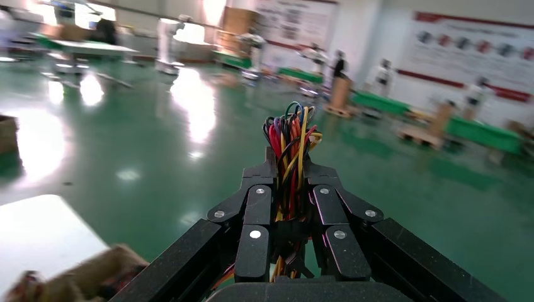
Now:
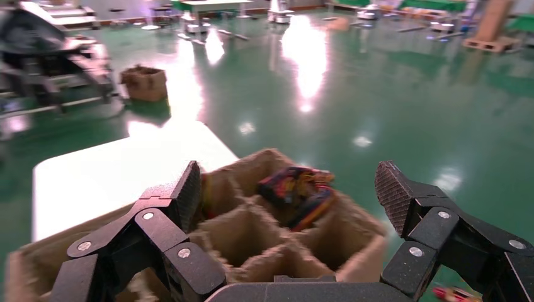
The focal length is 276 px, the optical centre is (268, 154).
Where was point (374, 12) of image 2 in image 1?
[257, 74]
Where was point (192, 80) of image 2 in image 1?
[57, 128]
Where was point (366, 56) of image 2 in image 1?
[251, 112]
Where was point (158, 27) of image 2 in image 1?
[14, 61]
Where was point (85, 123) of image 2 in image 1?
out of view
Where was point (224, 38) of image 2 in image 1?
[104, 83]
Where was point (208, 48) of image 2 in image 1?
[83, 92]
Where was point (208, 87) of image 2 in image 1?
[78, 136]
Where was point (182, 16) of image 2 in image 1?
[50, 52]
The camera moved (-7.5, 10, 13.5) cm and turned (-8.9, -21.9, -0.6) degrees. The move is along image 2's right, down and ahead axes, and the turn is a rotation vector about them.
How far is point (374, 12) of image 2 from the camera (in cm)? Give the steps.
Match in image 1: (257, 74)
Lens distortion: small
Without the rotation = (257, 74) rotated by (8.9, 21.9, 0.6) degrees = (371, 18)
Shift in y = 18 - 12 = 6 px, too small to triangulate
Estimated depth ≈ 703.9 cm
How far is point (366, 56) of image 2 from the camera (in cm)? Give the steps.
Match in image 1: (251, 112)
Lens distortion: small
Without the rotation = (251, 112) rotated by (8.9, 21.9, 0.6) degrees = (362, 63)
Shift in y = 63 - 56 = 7 px, too small to triangulate
Estimated depth ≈ 431.0 cm
